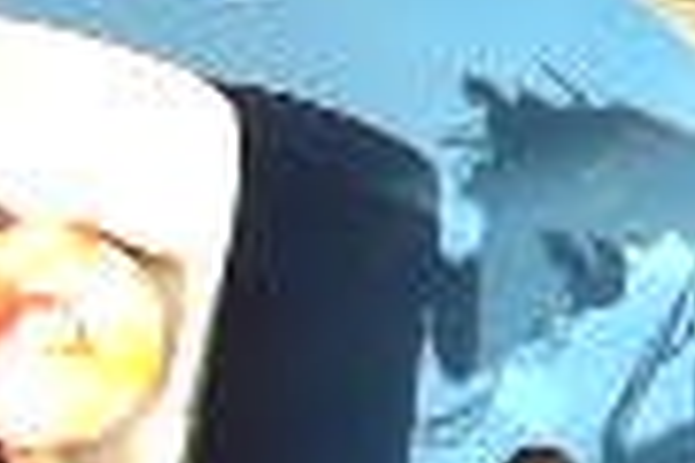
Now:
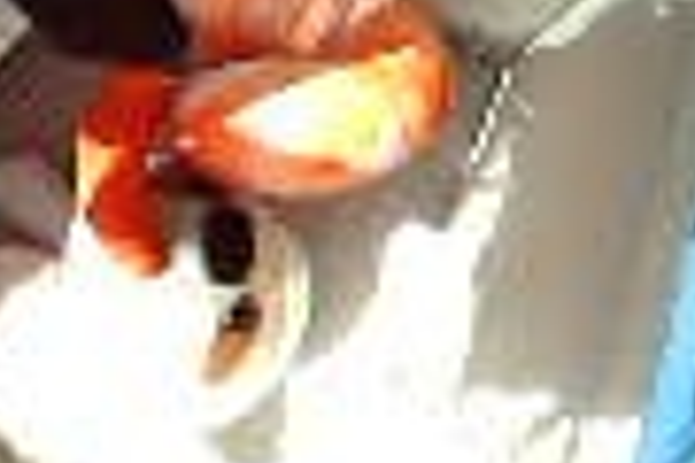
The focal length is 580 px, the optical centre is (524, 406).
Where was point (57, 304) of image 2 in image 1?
out of view
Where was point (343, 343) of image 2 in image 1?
out of view
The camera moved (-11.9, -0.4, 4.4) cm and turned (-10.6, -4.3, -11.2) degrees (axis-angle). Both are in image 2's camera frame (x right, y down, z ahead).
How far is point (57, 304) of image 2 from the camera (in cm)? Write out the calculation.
Match in image 1: out of view, so can't triangulate
Estimated depth ≈ 14.3 cm
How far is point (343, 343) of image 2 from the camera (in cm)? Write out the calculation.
Match in image 1: out of view, so can't triangulate
Estimated depth ≈ 23.0 cm
